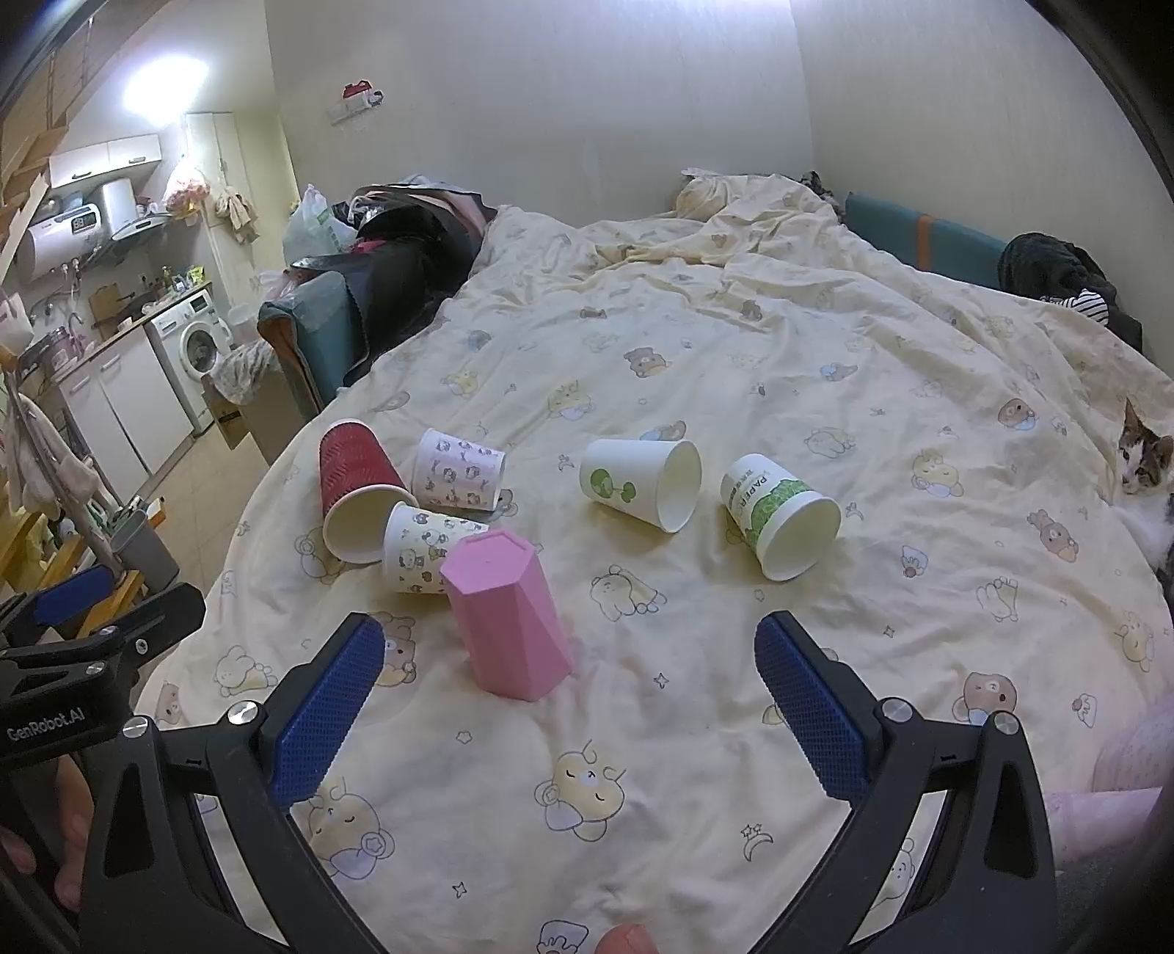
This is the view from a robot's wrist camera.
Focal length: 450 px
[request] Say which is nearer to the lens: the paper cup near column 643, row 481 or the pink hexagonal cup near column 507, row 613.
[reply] The pink hexagonal cup.
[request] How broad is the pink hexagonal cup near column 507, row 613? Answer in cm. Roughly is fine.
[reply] About 5 centimeters.
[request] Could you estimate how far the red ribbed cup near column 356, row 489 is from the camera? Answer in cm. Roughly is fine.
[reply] About 33 centimeters.
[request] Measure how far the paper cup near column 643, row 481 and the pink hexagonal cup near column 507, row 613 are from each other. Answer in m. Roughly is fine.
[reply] About 0.15 meters.
